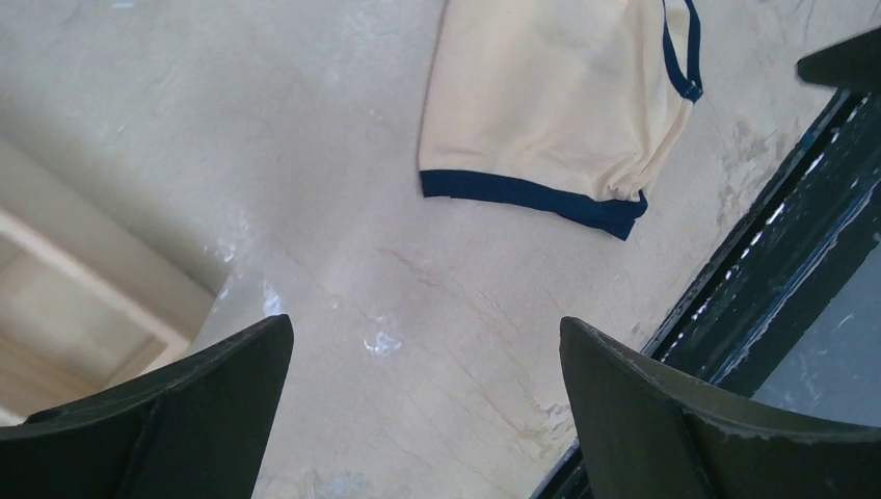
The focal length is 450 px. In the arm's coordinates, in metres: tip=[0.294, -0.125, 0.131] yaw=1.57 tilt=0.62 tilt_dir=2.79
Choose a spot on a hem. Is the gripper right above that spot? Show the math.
Hem: at (610, 215)
Where the gripper would land: (382, 241)
Offset right in the image ≈ 0.149 m
Offset up in the image ≈ 0.011 m
Image right, in the arm's axes = (cos(yaw), sin(yaw)) = (cos(1.57), sin(1.57)) = (0.001, 1.000)
Image up, in the arm's axes = (-sin(yaw), cos(yaw)) = (-1.000, 0.001)
Move = offset right * image right + offset up * image up = 0.149 * (0.001, 1.000) + 0.011 * (-1.000, 0.001) = (-0.011, 0.149) m
Goal = tip + move = (0.294, -0.125) + (-0.011, 0.149) = (0.283, 0.024) m
Distance to move = sqrt((-0.011)^2 + 0.149^2) = 0.149 m
Lined up (within 0.02 m)? 0.149 >= 0.02, so no
